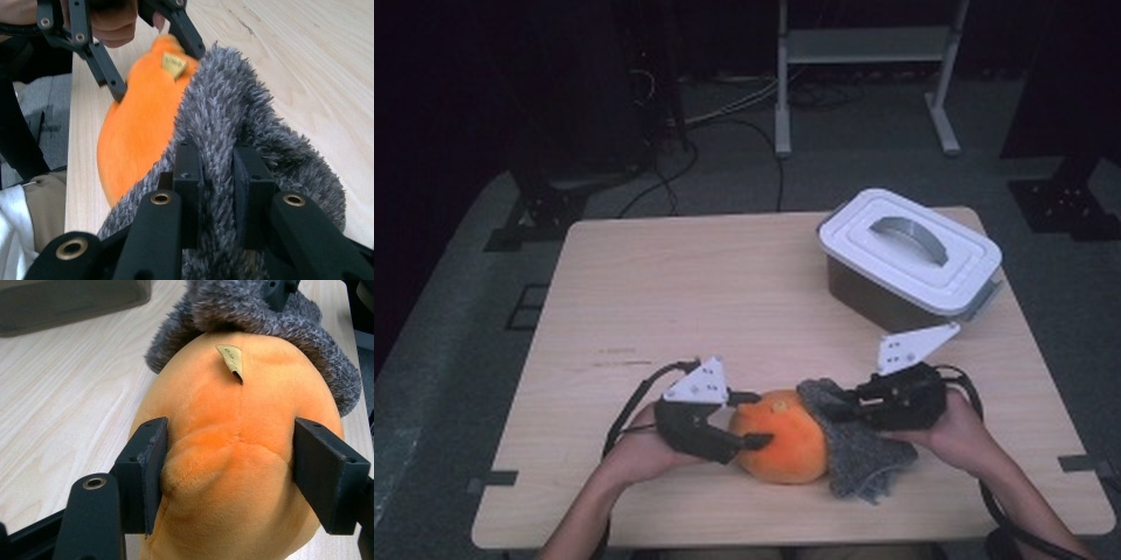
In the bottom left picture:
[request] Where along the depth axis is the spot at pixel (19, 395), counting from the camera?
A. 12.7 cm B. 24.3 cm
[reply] B. 24.3 cm
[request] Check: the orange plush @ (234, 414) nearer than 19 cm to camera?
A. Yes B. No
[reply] A. Yes
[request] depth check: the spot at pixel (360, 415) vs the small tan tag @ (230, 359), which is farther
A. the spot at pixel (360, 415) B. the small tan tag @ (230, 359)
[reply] A. the spot at pixel (360, 415)
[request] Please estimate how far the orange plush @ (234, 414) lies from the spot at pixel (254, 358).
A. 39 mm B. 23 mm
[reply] A. 39 mm
